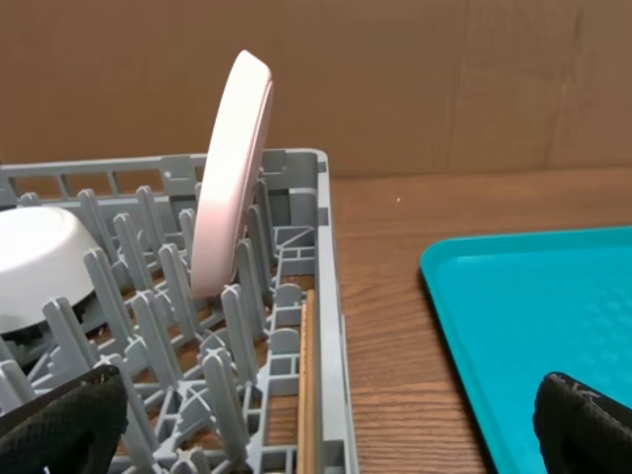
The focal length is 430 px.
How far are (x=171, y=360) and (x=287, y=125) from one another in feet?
1.256

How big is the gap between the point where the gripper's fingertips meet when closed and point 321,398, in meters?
0.077

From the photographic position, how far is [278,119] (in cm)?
57.3

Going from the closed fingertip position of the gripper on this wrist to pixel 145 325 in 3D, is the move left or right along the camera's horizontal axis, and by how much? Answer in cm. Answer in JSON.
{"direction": "left", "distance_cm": 10.3}

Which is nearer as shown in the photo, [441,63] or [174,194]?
[174,194]

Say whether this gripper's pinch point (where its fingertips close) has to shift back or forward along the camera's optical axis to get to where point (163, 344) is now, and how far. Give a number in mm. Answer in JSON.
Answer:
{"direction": "forward", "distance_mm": 170}

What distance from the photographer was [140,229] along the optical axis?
448 mm

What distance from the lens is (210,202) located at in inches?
9.52

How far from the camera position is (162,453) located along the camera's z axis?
0.241 metres

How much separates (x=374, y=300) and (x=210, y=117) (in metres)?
0.348

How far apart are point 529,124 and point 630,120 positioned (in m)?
0.140

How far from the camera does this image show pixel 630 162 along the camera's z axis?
59.8 cm

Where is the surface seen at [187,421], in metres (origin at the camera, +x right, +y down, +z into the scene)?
(-0.077, 0.111, 0.258)

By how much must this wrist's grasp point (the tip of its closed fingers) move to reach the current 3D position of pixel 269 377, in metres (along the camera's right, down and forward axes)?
(-0.034, 0.058, 0.188)

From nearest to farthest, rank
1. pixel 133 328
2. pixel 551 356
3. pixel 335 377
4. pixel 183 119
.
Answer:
1. pixel 335 377
2. pixel 551 356
3. pixel 133 328
4. pixel 183 119

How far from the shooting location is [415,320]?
1.145 ft

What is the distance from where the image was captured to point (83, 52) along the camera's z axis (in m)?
0.529

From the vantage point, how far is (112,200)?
1.465ft

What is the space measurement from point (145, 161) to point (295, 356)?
25.6 centimetres

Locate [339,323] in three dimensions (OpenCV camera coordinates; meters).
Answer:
(0.011, 0.041, 0.203)

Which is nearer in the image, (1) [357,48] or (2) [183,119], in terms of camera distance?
(1) [357,48]

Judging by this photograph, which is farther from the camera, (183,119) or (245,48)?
(183,119)

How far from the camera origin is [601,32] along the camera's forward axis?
0.511 meters

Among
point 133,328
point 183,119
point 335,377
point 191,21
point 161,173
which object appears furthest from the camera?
point 183,119

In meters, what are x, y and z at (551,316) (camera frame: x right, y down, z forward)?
(0.191, 0.065, 0.337)

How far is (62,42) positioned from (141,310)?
0.440 metres

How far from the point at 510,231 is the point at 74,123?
56.4 cm
